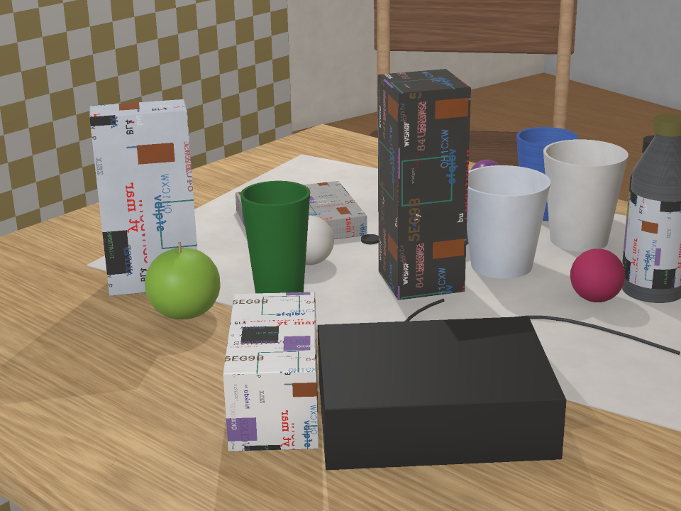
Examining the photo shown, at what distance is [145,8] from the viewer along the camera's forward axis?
145.5cm

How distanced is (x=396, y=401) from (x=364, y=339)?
0.100 meters

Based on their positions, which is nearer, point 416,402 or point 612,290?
point 416,402

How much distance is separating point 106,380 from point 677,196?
550 millimetres

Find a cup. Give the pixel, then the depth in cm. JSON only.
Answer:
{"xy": [583, 191], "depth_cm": 118.3}

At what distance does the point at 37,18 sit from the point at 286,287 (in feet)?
1.629

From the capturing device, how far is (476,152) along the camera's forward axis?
7.720ft

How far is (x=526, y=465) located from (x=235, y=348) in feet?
0.796

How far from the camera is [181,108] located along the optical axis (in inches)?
42.65

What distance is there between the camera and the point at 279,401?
2.849 feet

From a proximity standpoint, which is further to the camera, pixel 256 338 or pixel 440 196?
pixel 440 196

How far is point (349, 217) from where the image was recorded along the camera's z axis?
49.51 inches

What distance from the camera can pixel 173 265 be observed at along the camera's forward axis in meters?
1.061

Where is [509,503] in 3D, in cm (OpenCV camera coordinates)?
(12.2, 17.9, 81.9)

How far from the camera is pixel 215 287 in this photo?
1.077 m

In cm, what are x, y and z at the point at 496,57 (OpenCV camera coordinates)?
(61.8, -78.0, 448.2)

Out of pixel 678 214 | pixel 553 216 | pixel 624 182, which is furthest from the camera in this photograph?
pixel 624 182

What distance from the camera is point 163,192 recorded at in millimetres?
1108
